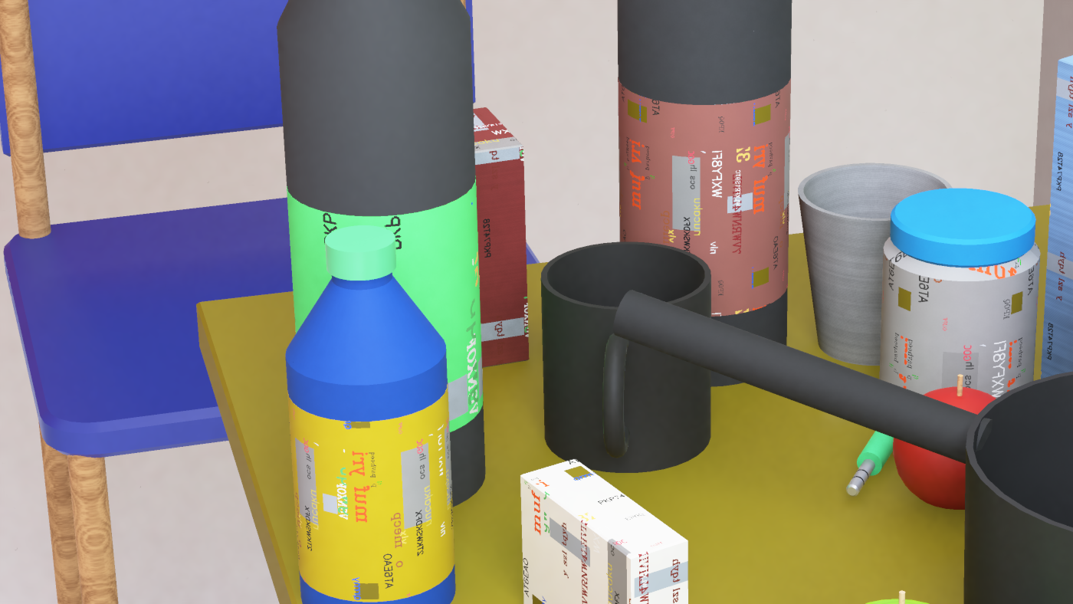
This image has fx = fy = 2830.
Operator: Give me the range from the camera to the plug at (871, 461).
Robot: The plug at (871, 461) sits about 1.36 meters away.
Operator: Distance, the mug at (615, 377) to the plug at (871, 461)?
Robot: roughly 0.14 meters
Operator: Give me the range from the camera to the bottle at (370, 436).
Robot: Approximately 1.21 meters.
Operator: How much distance lies between the bottle at (370, 436) and pixel (415, 506), point to point?
Robot: Roughly 0.04 meters.
Operator: How far does the camera sit from the mug at (615, 377)?
Robot: Approximately 1.32 meters.
Operator: Please tell me the depth of the jar at (959, 292) as seen from the camera.
Robot: 1.38 meters or so.
Operator: Any idea how far the jar at (959, 292) is from pixel (721, 73)?
Robot: Around 0.16 meters, point to point.
Operator: Say how far pixel (421, 593) is from pixel (202, 548).
Robot: About 1.69 meters.
